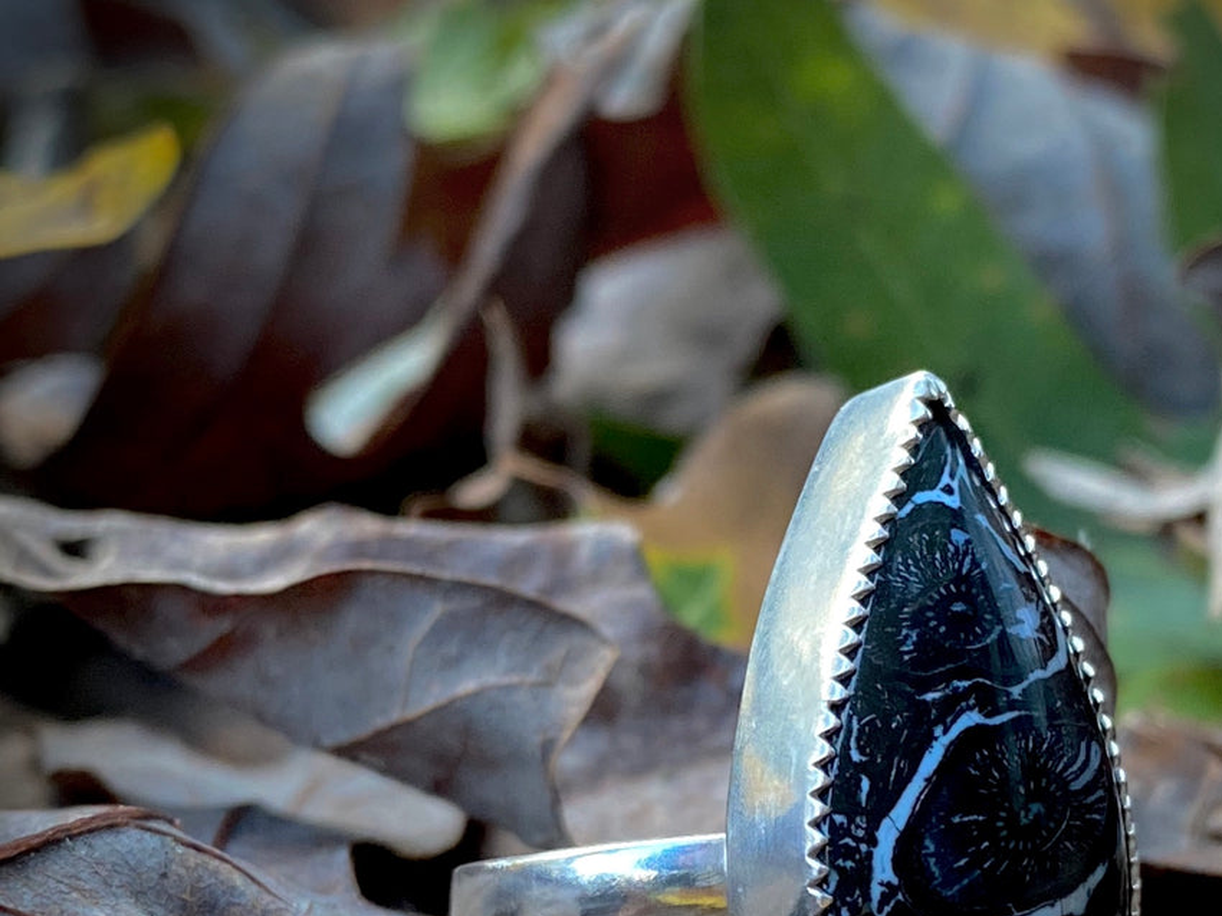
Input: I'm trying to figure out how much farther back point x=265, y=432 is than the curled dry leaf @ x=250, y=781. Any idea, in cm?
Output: Point x=265, y=432 sits 3.8 centimeters further back.
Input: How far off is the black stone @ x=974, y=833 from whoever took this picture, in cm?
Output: 12.1 centimeters.
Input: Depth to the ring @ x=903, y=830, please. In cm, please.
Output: Looks like 11.9 centimeters.
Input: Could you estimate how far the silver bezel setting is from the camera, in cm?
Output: Estimated at 11.7 centimeters.
